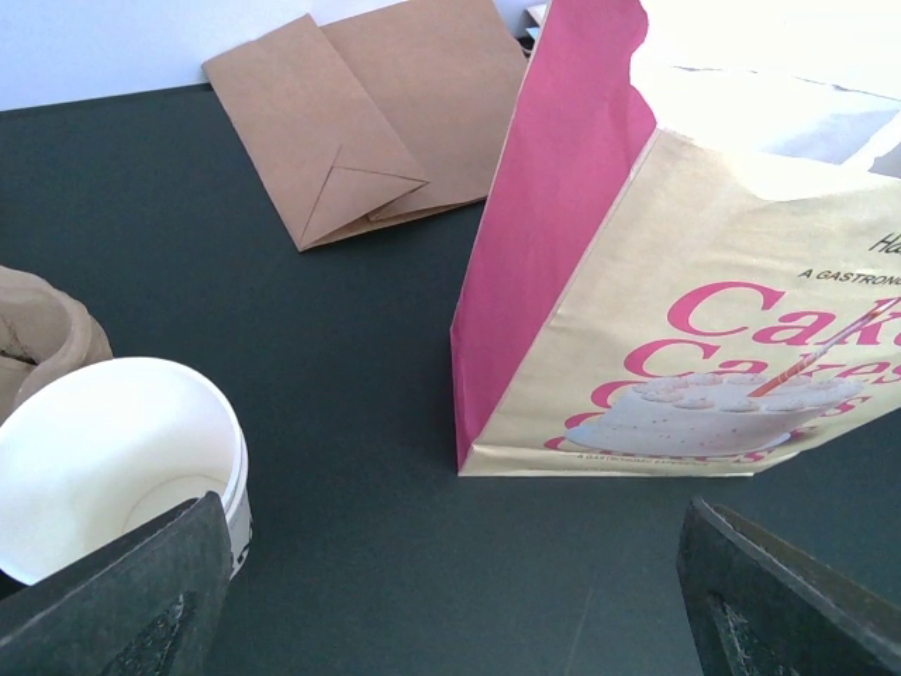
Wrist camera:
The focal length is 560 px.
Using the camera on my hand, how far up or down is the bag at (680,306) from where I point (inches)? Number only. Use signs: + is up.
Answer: 0.2
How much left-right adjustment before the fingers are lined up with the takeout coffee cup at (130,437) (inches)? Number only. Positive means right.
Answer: -5.9
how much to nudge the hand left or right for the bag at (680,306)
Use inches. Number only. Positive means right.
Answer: 2.8
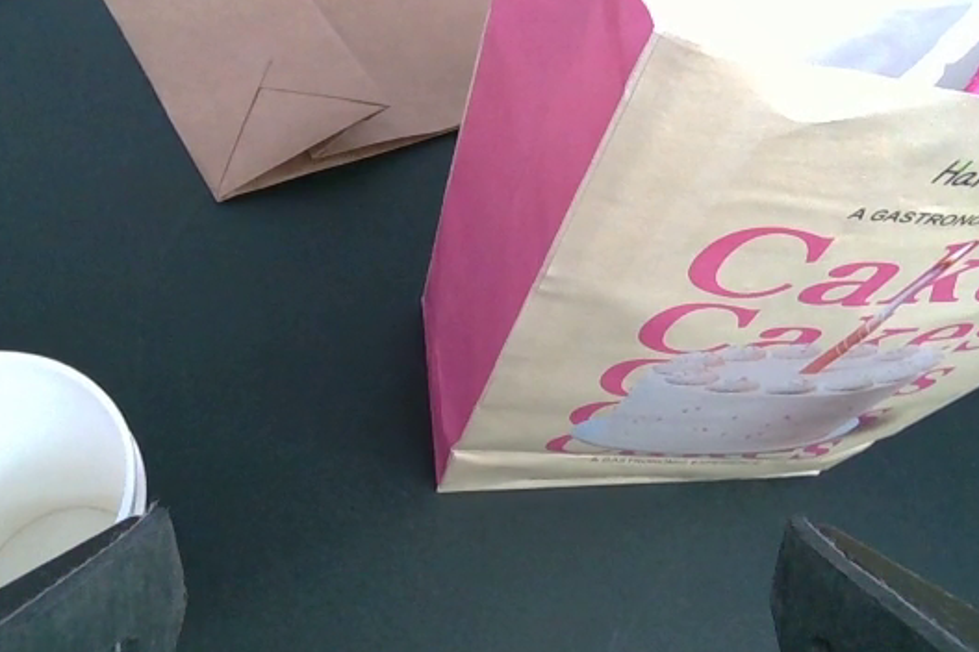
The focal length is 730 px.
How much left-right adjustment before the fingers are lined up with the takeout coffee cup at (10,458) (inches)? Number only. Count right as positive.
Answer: -6.5
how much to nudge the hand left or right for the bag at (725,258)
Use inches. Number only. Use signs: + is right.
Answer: 2.3
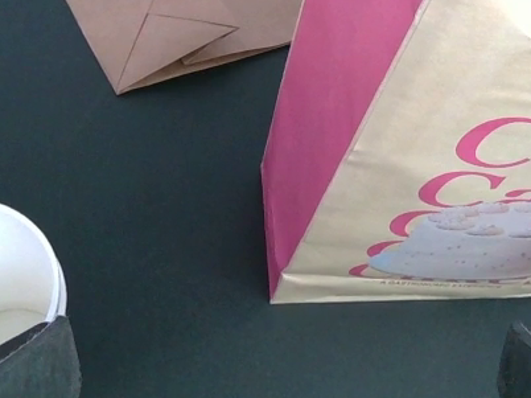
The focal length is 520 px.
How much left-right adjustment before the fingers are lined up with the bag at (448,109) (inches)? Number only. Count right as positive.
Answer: 1.9
